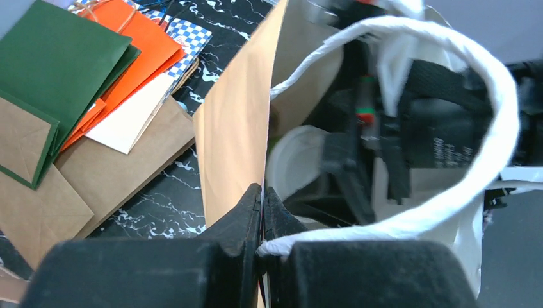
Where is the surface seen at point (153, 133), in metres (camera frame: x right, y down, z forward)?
(-0.180, -0.036, 0.439)

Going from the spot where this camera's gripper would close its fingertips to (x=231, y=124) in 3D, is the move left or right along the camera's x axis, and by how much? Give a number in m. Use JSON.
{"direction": "left", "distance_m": 0.019}

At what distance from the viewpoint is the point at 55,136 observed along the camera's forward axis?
382 mm

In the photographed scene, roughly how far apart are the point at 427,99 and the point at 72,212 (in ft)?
1.425

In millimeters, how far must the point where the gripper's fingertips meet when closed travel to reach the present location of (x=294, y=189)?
97

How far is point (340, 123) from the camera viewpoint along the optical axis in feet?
0.840

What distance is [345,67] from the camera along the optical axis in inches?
8.14

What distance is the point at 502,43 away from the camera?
52.3cm

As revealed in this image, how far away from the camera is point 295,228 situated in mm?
87

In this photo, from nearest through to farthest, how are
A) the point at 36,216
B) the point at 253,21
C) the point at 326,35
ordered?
the point at 326,35, the point at 36,216, the point at 253,21

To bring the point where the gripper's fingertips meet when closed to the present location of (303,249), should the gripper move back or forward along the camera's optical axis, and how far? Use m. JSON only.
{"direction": "back", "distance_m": 0.116}

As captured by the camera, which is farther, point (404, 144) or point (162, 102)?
point (162, 102)

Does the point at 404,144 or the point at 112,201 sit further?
the point at 112,201

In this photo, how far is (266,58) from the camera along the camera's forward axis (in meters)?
0.139

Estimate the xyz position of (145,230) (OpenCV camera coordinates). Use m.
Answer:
(-0.189, 0.116, 0.431)

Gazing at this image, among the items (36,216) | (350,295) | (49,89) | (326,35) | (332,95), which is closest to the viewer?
(350,295)

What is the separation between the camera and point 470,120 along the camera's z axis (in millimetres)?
139

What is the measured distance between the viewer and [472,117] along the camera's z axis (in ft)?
0.456

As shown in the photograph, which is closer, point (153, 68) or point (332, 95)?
point (332, 95)

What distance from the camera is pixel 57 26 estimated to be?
0.446m

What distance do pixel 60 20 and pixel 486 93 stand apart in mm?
581

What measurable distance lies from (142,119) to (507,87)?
0.440m

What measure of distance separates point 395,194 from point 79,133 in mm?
441

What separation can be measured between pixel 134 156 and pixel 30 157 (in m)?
0.135

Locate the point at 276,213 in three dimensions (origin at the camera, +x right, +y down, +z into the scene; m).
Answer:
(0.004, 0.020, 0.100)

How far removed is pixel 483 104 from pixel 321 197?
100 mm

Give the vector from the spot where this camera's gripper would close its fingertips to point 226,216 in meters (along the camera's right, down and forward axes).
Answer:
(-0.012, 0.003, -0.052)
